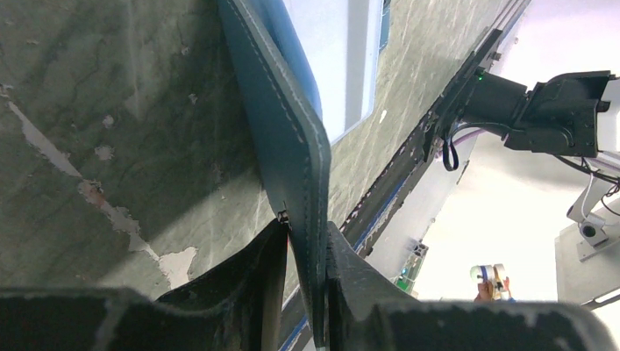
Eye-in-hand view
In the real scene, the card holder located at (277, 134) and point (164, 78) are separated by 0.035 metres, point to point.
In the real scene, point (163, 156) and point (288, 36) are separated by 0.054 metres, point to point.
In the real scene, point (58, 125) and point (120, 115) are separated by 0.015 metres, point to point.
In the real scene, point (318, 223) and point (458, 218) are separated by 0.989 metres, point to point.
